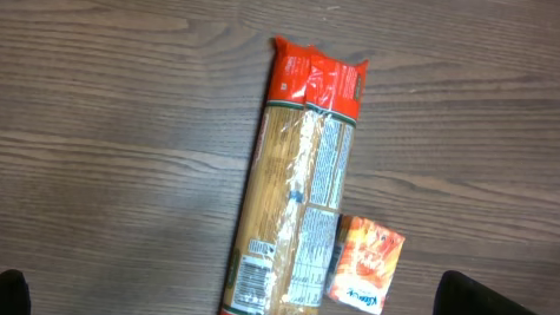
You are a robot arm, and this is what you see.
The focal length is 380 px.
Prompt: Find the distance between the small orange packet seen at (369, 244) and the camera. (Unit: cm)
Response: 33.3 centimetres

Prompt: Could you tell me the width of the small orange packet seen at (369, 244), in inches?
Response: 2.2 inches

